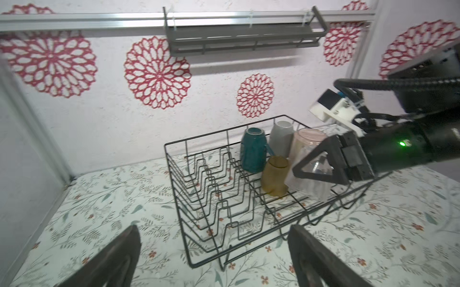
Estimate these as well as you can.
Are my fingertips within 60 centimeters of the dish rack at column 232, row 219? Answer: yes
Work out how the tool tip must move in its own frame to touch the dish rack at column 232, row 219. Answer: right by 3.2 centimeters / down by 24.2 centimeters / forward by 20.3 centimeters
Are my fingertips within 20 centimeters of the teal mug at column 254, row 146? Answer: no
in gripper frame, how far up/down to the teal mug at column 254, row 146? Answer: down by 12.4 centimeters
